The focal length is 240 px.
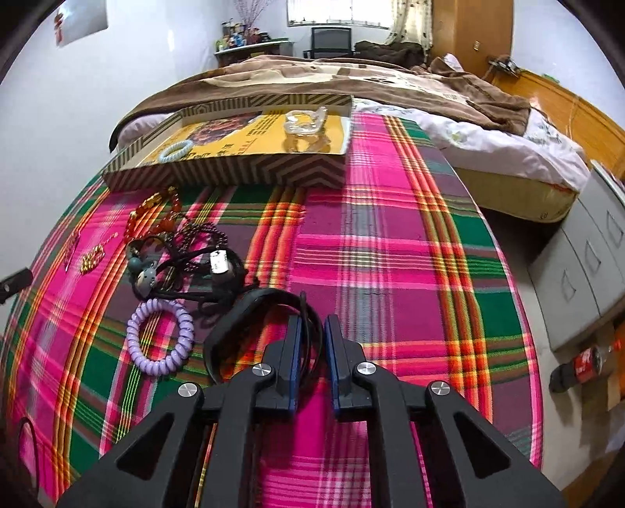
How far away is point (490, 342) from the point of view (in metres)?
0.113

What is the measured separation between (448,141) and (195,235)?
2.036 ft

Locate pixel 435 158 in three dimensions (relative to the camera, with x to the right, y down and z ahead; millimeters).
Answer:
(154, -128, 248)

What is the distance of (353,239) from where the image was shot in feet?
0.550

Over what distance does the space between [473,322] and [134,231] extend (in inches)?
11.41

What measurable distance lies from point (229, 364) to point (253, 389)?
5.6 cm

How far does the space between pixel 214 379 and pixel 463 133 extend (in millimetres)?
733

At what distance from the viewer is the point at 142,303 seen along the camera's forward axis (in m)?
0.131

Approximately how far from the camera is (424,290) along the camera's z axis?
5.52 inches

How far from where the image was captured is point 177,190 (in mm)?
221

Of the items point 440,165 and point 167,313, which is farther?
point 440,165

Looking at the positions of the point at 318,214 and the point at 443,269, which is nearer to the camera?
the point at 443,269

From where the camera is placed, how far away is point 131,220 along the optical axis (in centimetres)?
18.9

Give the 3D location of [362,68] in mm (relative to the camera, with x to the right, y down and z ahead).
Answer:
(350, -1319, 1211)

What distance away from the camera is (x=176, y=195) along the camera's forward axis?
20.4cm

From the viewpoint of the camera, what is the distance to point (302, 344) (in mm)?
107

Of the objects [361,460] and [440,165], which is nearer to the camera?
[361,460]

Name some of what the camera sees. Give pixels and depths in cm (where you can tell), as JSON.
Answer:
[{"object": "cola bottle", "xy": [582, 364]}, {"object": "clear clip", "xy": [305, 121]}, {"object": "yellow floor", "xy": [256, 138], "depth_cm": 27.6}, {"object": "red bead bracelet", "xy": [156, 219]}, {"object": "gold chain", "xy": [94, 258]}, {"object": "black band", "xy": [250, 305]}]
